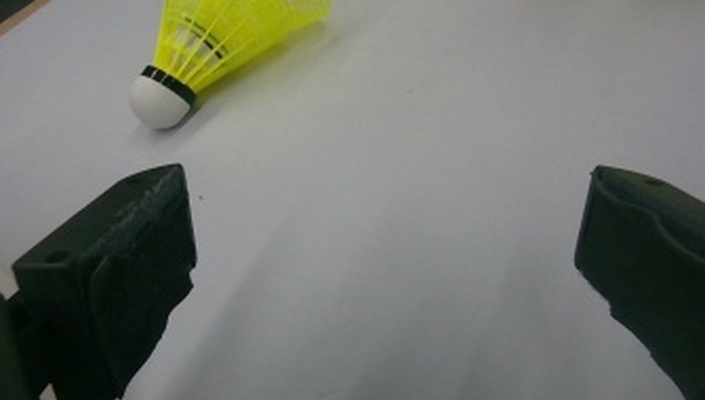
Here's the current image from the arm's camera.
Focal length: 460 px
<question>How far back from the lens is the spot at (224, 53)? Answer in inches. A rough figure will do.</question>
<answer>9 in.</answer>
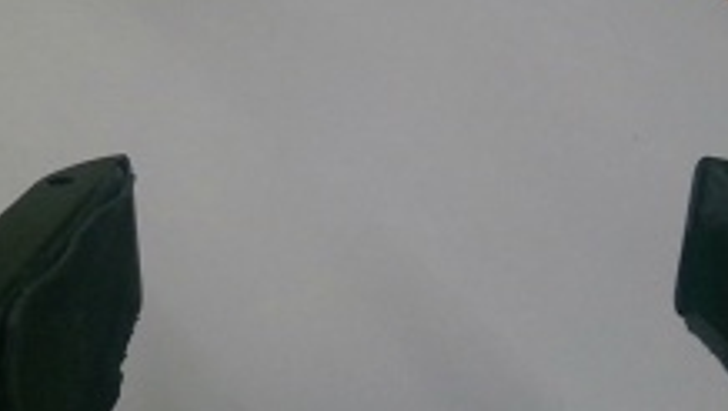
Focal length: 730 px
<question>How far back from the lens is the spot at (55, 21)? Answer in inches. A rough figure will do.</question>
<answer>8 in.</answer>
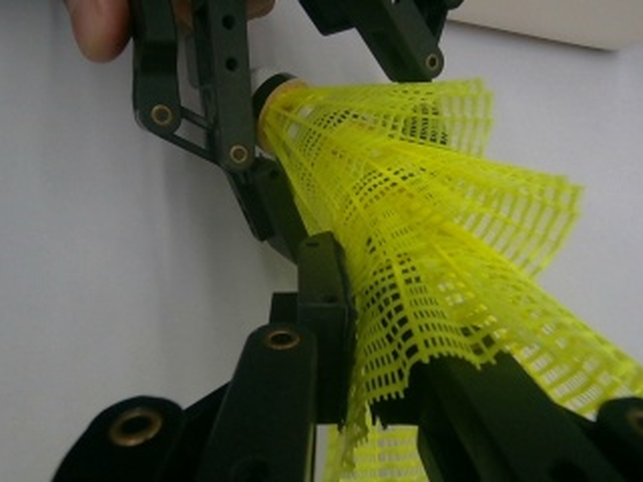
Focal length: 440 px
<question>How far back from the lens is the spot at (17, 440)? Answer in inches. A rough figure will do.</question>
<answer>5 in.</answer>
